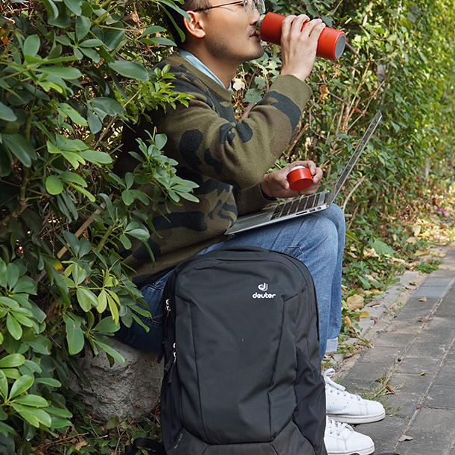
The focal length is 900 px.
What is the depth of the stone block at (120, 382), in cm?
322.1
